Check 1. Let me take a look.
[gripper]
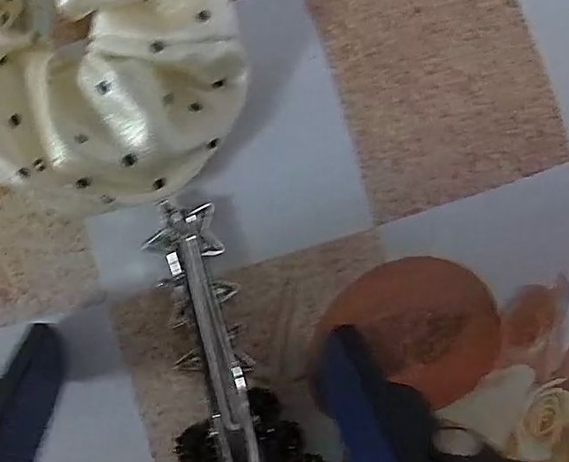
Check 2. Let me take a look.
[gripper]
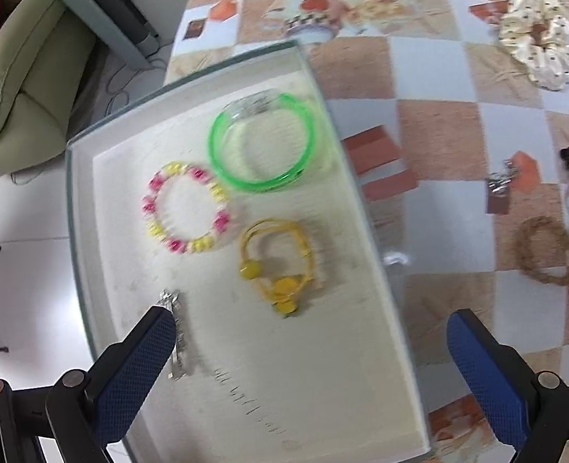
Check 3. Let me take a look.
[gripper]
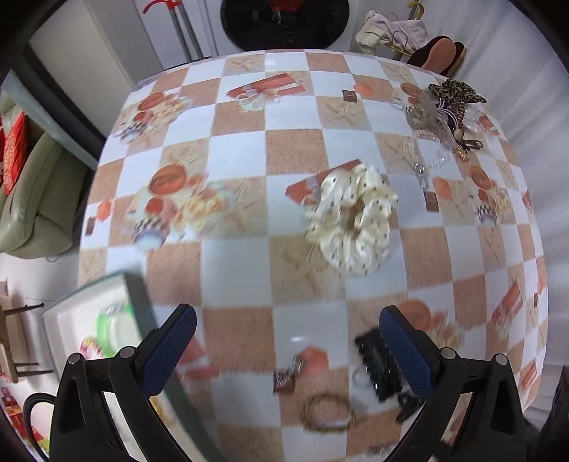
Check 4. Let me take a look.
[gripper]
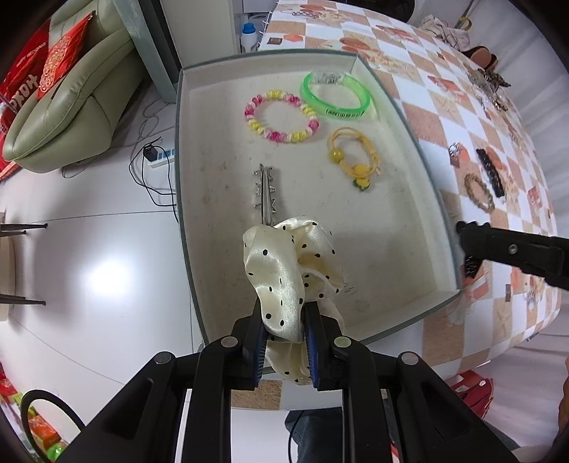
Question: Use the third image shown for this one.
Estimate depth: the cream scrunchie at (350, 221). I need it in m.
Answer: around 0.184 meters

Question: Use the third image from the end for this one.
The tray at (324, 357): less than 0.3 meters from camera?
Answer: yes

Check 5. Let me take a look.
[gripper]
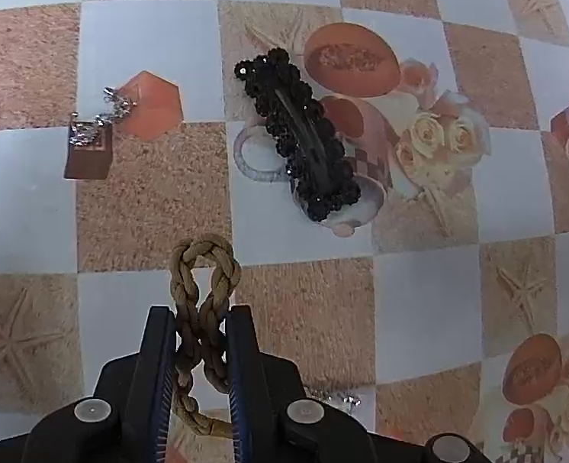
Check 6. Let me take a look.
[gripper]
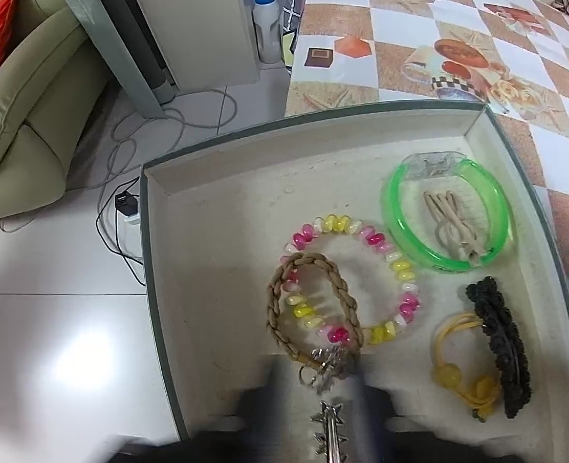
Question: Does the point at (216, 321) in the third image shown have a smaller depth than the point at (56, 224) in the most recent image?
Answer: yes

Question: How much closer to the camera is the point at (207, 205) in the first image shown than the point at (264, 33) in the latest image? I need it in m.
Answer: 0.767 meters

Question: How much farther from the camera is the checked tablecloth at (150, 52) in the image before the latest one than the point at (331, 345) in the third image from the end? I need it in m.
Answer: 0.124 meters

